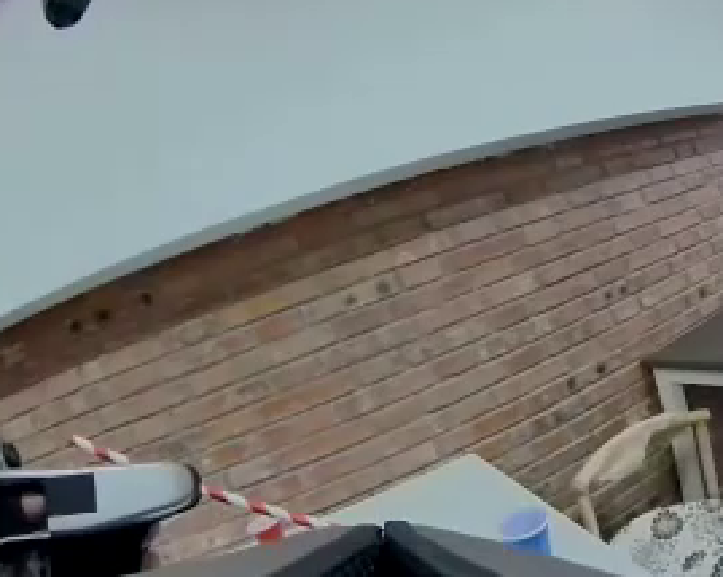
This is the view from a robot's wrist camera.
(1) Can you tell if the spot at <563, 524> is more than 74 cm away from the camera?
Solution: No.
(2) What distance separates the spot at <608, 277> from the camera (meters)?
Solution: That's 1.083 m.
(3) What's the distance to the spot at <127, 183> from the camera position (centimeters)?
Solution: Estimated at 81.8 cm.
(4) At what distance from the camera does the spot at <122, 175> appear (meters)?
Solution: About 0.818 m from the camera.
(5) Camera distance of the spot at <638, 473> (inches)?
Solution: Somewhere near 39.8 in.
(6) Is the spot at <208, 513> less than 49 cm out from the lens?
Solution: No.
